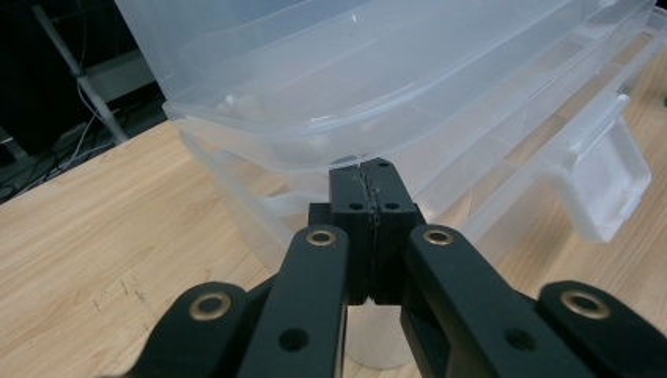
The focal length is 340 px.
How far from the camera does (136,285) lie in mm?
254

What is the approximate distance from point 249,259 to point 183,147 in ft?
0.627

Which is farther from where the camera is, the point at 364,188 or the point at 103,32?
the point at 103,32

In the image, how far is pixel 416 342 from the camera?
0.074 meters

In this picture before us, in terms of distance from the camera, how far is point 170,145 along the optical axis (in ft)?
1.275

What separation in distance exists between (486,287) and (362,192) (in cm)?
4.3

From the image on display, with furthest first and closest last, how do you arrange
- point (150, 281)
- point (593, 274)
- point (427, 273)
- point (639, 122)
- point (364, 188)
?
point (639, 122)
point (150, 281)
point (593, 274)
point (364, 188)
point (427, 273)

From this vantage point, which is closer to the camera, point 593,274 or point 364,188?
point 364,188

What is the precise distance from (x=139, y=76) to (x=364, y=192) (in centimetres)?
169.8

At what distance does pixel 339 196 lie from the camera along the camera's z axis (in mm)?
94

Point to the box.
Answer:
(378, 87)

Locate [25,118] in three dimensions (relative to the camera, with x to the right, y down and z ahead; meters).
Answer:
(-1.417, -0.324, 1.560)

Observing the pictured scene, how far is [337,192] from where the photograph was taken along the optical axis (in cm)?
9.5

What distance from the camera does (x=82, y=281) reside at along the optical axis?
10.37 inches

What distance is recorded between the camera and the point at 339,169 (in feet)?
0.392

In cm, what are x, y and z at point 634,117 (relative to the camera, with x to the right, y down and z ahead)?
(29.3, -7.0, 32.9)

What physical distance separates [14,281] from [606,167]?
42.6 cm

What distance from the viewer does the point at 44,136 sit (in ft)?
5.383
